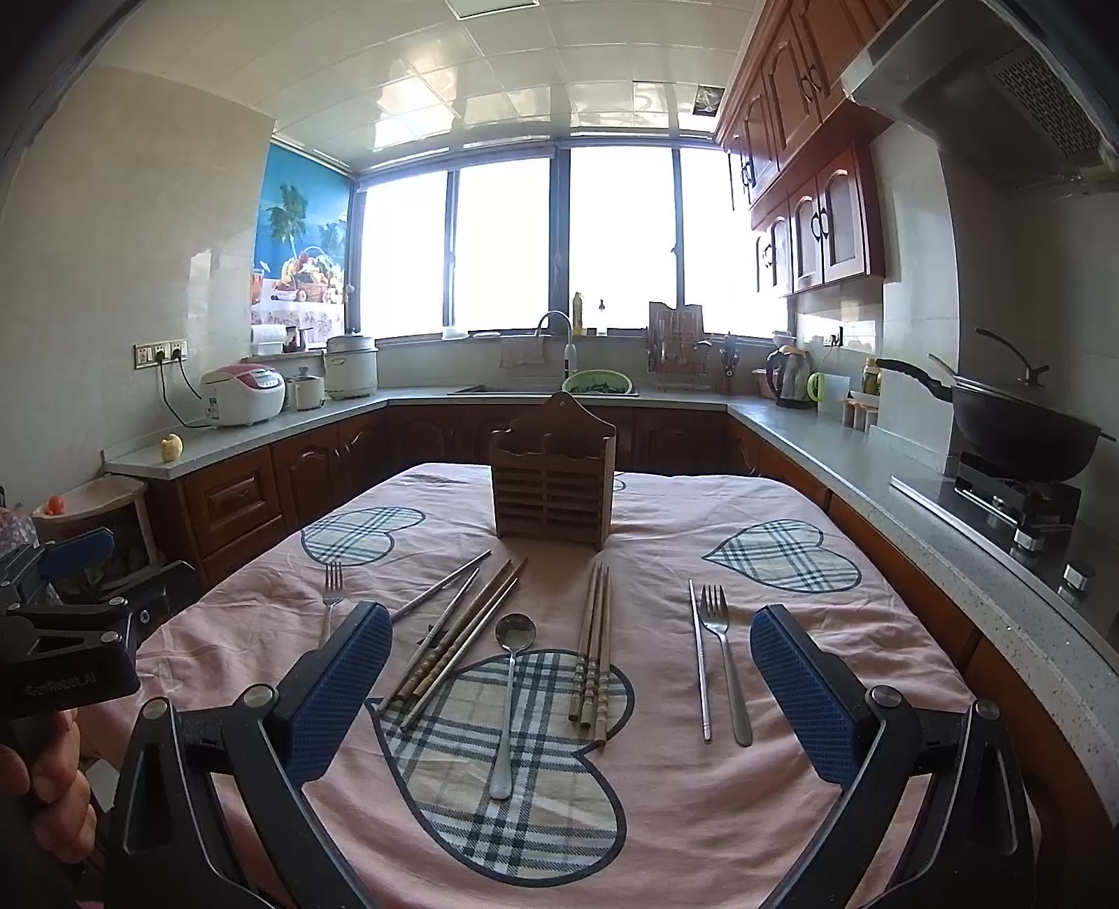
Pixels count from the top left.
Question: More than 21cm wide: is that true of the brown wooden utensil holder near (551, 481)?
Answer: no

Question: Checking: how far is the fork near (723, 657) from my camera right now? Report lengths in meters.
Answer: 0.304

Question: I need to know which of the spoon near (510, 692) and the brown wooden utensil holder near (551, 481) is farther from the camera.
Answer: brown wooden utensil holder

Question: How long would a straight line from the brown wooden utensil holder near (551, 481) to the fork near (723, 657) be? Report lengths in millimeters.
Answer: 274

